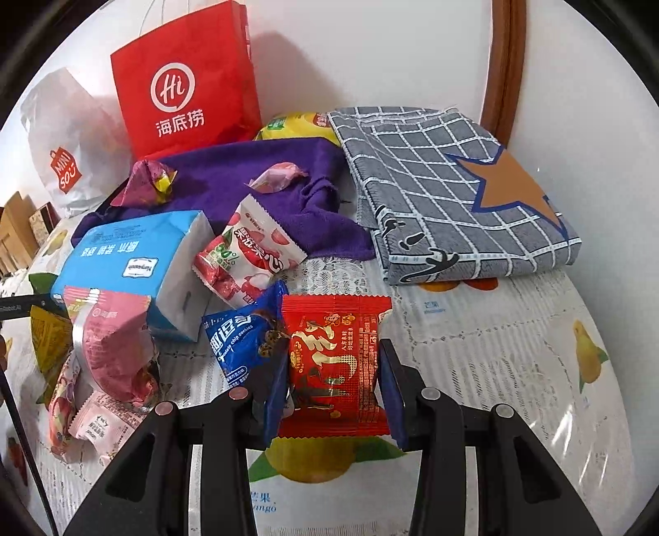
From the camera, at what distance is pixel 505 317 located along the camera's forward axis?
0.17m

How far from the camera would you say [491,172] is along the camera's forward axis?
27.1 cm

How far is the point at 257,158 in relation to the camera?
1.068ft

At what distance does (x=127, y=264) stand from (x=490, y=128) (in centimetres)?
62.2

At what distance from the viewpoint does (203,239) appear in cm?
16.9

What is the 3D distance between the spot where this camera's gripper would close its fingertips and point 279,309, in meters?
0.05

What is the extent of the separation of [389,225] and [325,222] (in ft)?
0.16

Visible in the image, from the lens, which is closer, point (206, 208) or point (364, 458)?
point (364, 458)

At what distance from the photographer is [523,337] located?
0.514 feet

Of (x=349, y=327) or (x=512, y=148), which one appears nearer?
(x=349, y=327)

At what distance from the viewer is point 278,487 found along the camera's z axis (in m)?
0.10

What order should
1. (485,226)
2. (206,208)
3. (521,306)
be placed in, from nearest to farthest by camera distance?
(521,306) < (485,226) < (206,208)

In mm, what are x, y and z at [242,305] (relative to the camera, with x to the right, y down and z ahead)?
(-61, 16, 161)

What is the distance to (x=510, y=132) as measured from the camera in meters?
0.36

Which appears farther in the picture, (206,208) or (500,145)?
(500,145)

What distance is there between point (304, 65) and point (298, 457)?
1.739ft

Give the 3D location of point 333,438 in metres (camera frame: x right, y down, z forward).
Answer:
(0.000, 0.086, 0.120)

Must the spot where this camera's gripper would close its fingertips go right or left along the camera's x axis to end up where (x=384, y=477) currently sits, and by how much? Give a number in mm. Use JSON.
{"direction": "right", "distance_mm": 25}

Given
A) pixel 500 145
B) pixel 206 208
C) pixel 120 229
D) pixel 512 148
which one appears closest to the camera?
pixel 120 229

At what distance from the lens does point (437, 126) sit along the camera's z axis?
322 mm

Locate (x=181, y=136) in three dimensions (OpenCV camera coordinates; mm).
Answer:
(-243, -229, 302)

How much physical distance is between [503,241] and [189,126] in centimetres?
44.4

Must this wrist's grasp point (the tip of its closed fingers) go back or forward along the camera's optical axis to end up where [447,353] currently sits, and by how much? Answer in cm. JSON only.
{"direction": "forward", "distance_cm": 2.4}

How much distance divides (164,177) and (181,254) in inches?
7.53

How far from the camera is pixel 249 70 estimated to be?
282 mm

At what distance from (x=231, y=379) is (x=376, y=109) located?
42.6 centimetres

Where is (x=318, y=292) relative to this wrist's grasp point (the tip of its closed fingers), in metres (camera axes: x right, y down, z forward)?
(-0.013, -0.028, 0.058)
